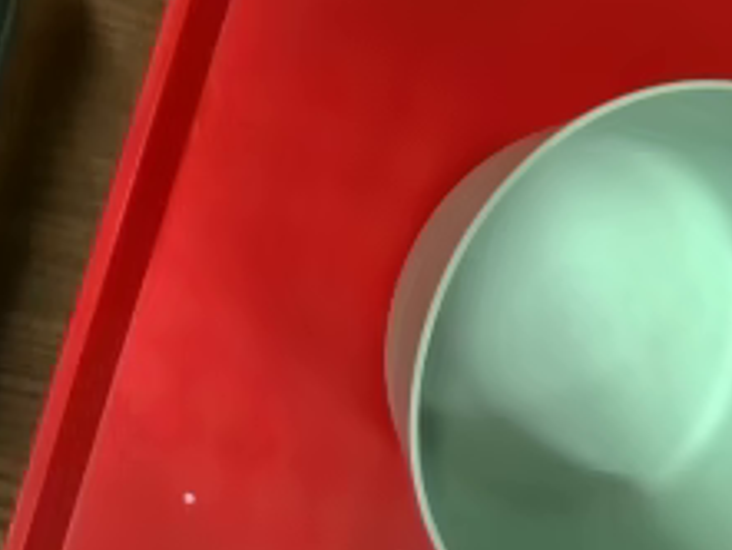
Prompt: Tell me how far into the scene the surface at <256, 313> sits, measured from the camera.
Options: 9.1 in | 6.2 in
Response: 9.1 in

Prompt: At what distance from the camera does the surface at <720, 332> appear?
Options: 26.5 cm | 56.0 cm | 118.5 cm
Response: 26.5 cm

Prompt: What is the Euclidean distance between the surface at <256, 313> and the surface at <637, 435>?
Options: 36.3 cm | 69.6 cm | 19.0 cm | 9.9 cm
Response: 9.9 cm

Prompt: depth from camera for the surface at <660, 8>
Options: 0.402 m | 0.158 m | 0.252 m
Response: 0.252 m

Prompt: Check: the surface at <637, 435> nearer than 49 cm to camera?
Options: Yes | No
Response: Yes

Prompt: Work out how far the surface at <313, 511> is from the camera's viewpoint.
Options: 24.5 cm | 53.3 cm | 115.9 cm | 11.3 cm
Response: 24.5 cm

